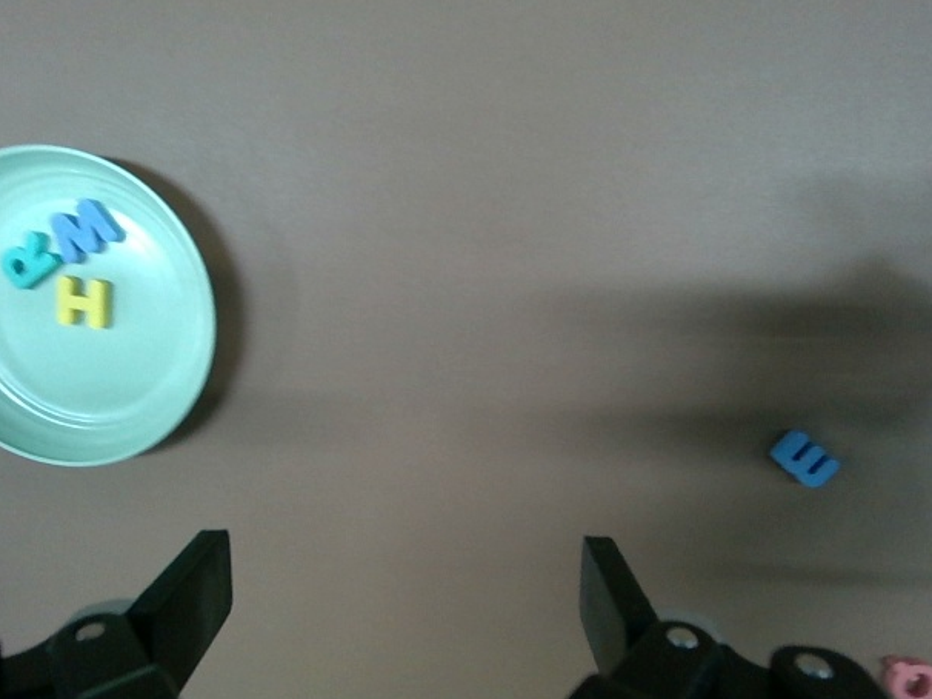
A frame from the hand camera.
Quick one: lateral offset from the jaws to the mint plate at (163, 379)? Left 173 mm.
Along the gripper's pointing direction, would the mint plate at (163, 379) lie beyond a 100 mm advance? Yes.
